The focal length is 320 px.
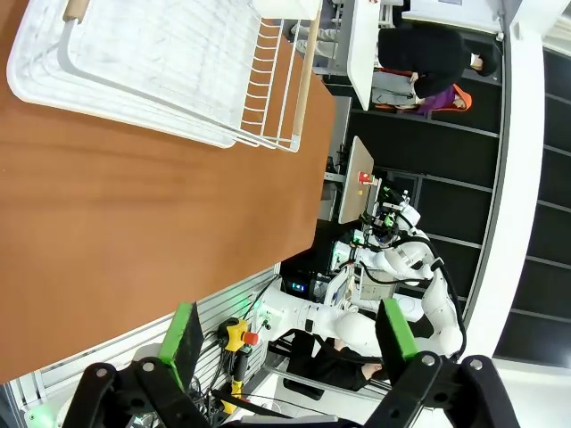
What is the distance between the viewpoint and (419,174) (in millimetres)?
3638

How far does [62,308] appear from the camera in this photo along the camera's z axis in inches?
11.92

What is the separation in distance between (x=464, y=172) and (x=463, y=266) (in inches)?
44.96

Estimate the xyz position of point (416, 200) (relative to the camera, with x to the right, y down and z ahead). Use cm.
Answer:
(158.4, -22.6, 369.9)

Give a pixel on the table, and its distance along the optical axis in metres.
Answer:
(134,232), 0.404 metres

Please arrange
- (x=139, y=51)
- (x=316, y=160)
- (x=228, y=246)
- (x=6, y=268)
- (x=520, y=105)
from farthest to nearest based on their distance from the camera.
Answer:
(x=520, y=105), (x=316, y=160), (x=228, y=246), (x=139, y=51), (x=6, y=268)

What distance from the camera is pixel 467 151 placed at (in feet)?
11.078

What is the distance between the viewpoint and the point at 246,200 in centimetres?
69.1

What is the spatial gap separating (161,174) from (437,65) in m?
2.127

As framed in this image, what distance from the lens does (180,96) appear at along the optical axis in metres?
0.430

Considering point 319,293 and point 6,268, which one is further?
point 319,293

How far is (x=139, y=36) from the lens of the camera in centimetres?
32.6

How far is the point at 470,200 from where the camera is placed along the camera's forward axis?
3.428 meters

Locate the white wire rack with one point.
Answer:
(179, 71)

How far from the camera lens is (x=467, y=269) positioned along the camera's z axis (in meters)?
3.526

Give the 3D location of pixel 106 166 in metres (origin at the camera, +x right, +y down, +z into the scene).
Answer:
(-0.211, -0.062, 0.338)

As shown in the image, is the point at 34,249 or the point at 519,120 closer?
the point at 34,249

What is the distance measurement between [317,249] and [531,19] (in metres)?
3.979

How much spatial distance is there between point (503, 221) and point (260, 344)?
10.869ft
